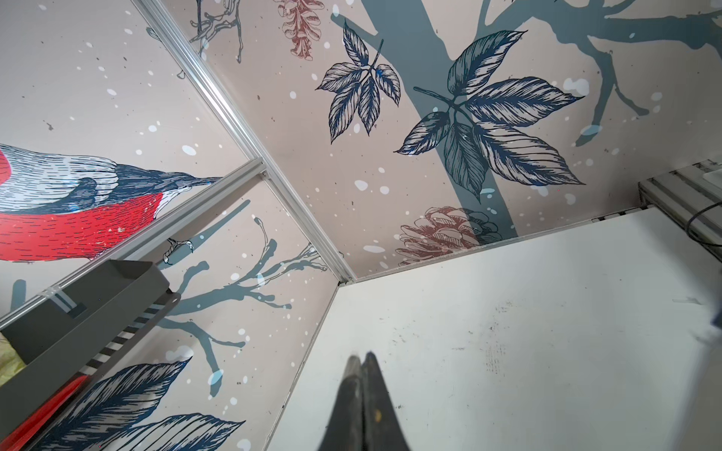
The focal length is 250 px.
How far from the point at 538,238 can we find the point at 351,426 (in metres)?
0.577

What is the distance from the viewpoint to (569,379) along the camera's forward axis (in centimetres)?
31.7

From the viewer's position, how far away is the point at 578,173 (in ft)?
1.642

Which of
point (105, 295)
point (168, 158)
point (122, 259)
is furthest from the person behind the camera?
point (168, 158)

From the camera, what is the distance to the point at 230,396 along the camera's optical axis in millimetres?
505

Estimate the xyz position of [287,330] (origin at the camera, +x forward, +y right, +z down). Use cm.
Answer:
(64.9, -18.3, 26.4)

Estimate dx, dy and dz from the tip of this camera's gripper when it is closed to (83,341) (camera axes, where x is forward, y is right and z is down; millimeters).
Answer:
(165, -285, 66)

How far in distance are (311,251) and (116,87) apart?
0.556 m

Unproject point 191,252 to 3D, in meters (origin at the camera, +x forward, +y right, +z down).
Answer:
(0.526, -0.347, 0.062)

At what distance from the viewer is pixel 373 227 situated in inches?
28.50

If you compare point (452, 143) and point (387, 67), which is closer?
point (387, 67)

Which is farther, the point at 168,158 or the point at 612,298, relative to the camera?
the point at 168,158

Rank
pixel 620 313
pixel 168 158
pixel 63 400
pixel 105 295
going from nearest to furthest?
pixel 63 400 < pixel 620 313 < pixel 105 295 < pixel 168 158

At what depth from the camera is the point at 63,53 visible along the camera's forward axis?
0.451 metres

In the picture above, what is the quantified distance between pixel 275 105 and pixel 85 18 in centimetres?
36.7

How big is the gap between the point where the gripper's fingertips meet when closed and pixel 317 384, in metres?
0.527

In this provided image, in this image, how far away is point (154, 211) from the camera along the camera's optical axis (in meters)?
0.493

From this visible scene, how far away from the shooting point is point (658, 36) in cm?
37.3

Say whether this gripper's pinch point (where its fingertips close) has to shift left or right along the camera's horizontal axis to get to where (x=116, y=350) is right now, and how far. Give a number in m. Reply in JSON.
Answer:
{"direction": "left", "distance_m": 0.273}

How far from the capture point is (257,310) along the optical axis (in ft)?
1.978

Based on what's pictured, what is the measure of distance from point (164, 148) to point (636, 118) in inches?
35.18

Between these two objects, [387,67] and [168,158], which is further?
[168,158]

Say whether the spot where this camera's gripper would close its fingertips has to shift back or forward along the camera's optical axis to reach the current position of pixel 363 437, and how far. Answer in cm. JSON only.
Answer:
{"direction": "back", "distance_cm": 2.8}

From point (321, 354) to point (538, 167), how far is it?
609 millimetres

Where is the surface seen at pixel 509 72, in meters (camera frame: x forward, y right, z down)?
(0.444, 0.263, -0.243)

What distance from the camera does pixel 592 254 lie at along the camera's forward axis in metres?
0.424
